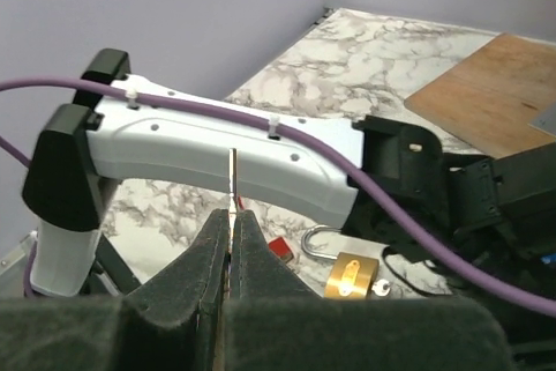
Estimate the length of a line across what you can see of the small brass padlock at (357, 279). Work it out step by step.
Actual span ~ 5.2 cm
Edges: (330, 274), (373, 282)
Apparent span = sqrt((373 - 330)**2 + (282 - 274)**2) = 44 px
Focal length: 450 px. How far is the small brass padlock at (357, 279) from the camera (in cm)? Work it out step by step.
Distance from the camera = focal length * actual span / apparent span = 450 * 5.2 / 44 = 53.2 cm
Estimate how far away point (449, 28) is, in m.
0.841
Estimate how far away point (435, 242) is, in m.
0.272
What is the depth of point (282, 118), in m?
0.311
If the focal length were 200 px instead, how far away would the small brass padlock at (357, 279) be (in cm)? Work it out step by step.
Distance from the camera = focal length * actual span / apparent span = 200 * 5.2 / 44 = 23.6 cm
